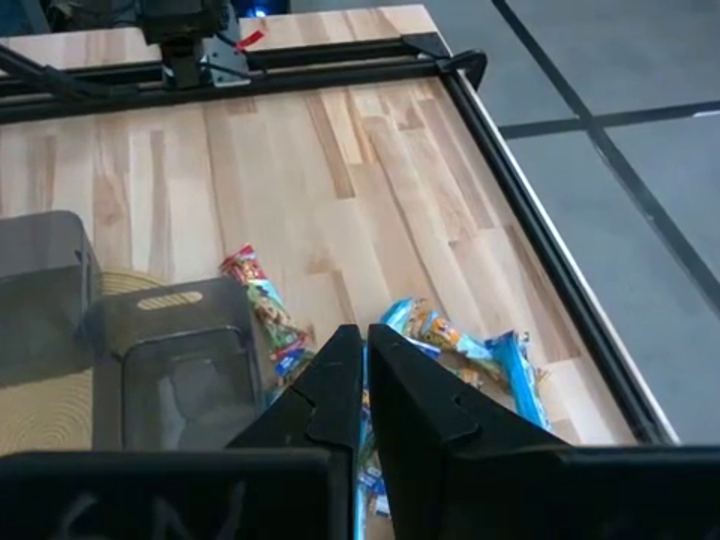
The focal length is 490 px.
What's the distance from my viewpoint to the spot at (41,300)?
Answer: 0.474 metres
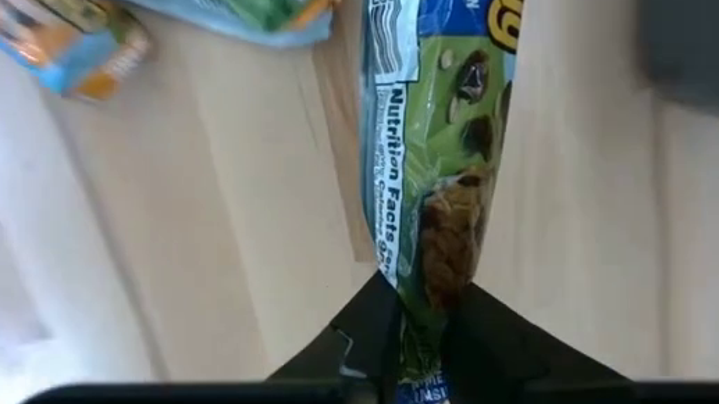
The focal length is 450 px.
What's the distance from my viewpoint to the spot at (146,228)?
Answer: 0.177 metres
